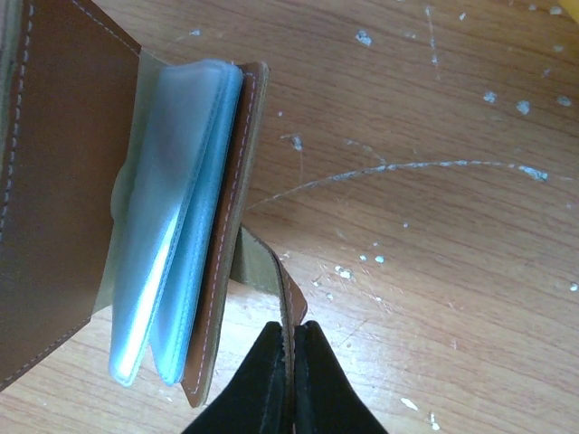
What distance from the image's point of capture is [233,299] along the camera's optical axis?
0.15 metres

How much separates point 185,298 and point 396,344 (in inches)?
3.72

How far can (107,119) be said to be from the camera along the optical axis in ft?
0.33

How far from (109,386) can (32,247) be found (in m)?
0.11

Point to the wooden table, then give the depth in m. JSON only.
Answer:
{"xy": [434, 163], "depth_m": 0.136}

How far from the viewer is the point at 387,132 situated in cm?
13.7

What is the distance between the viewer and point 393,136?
0.450 feet

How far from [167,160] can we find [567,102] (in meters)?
0.14

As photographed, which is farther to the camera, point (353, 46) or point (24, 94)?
point (353, 46)

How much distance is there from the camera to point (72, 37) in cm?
8.2

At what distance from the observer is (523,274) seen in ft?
0.45

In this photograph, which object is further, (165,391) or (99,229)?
(165,391)

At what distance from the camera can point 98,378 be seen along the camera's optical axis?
0.554 ft

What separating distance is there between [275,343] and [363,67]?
4.25 inches

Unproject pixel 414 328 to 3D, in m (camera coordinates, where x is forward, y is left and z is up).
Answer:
(0.146, -0.052, -0.047)

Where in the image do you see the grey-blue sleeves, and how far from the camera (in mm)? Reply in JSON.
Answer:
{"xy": [176, 208], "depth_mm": 92}

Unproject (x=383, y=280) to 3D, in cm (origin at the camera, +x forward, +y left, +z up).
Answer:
(14.5, -3.8, -2.7)

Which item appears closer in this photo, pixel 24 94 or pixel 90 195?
pixel 24 94

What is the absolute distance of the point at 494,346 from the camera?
0.14 meters
